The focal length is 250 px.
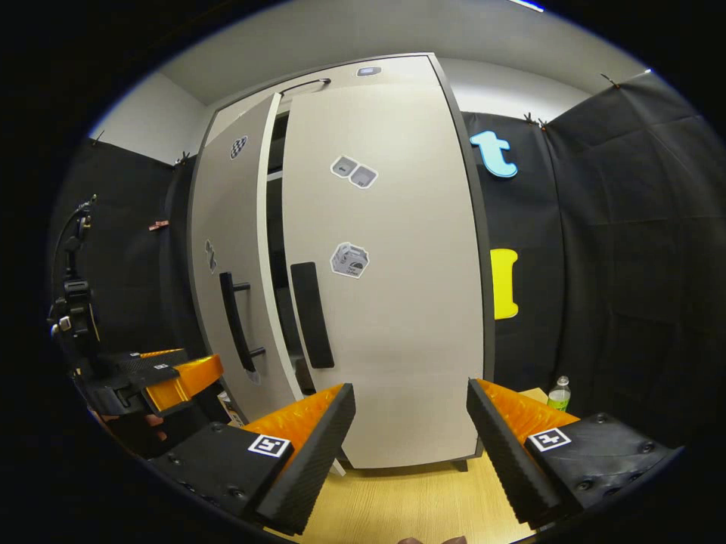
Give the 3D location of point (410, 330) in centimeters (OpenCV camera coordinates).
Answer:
(6.3, 9.1, 31.7)

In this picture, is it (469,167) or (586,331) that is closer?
(469,167)

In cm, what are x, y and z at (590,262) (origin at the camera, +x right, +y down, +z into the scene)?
(88.4, -5.2, 64.4)

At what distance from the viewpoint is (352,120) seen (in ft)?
1.019

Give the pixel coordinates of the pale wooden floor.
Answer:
[409,502]

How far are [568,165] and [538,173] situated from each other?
162 millimetres

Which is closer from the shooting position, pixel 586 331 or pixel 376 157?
pixel 376 157

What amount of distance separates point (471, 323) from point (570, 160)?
3.370 feet

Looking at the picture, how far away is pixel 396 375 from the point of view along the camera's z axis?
12.88 inches

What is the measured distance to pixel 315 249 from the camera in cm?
33.0

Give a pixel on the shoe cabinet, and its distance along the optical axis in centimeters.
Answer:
(386,317), 32.0 centimeters

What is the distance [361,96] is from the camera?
30.3 cm

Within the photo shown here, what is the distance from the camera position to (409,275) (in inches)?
12.24

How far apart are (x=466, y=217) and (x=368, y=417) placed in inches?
15.44

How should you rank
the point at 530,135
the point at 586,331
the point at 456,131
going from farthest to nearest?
the point at 530,135 → the point at 586,331 → the point at 456,131

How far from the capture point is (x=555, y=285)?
2.679 ft

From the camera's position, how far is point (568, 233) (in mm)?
760

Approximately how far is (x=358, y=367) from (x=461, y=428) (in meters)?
0.237

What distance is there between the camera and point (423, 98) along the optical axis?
0.956 feet
